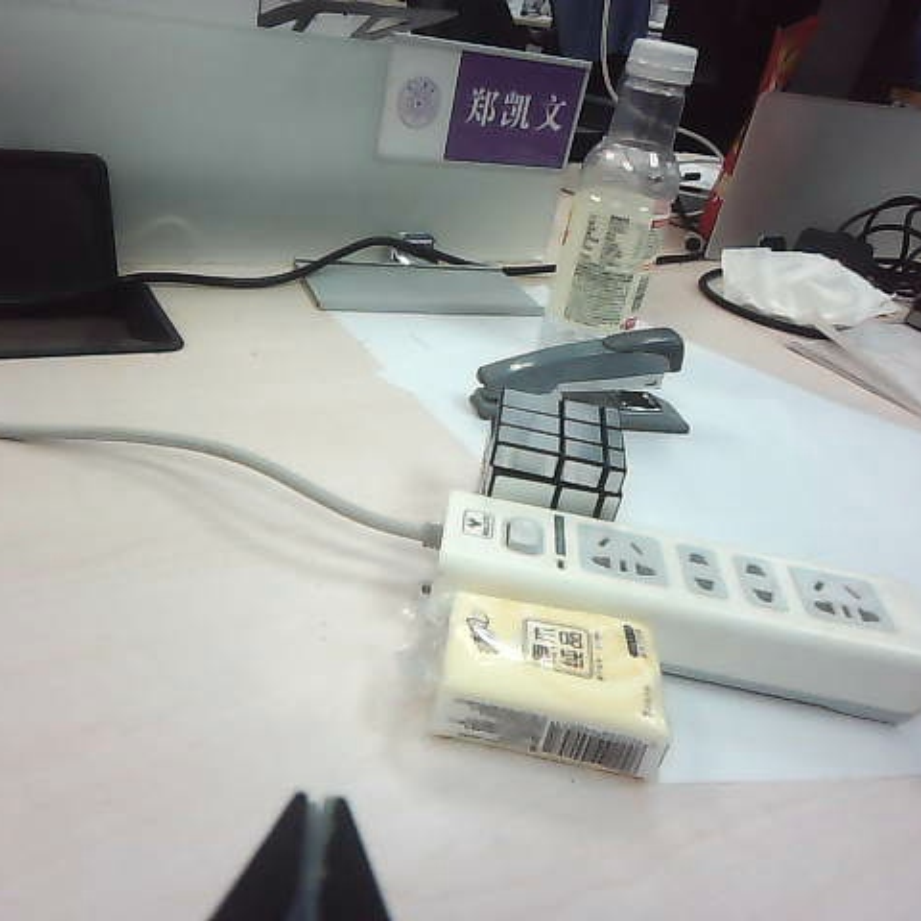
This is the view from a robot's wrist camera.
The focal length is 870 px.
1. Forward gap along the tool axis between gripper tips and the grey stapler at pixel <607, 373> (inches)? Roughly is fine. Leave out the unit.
16
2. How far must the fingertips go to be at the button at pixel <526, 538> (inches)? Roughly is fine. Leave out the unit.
10
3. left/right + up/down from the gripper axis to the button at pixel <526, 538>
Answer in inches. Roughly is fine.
2 to the right / 5 down
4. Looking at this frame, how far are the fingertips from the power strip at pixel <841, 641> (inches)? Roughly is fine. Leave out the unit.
11
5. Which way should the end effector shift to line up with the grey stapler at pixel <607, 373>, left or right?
right
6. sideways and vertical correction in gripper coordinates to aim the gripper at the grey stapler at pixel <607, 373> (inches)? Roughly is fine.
5 to the right / 5 down
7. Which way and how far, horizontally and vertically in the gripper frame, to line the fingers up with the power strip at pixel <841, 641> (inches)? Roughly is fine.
7 to the right / 5 down
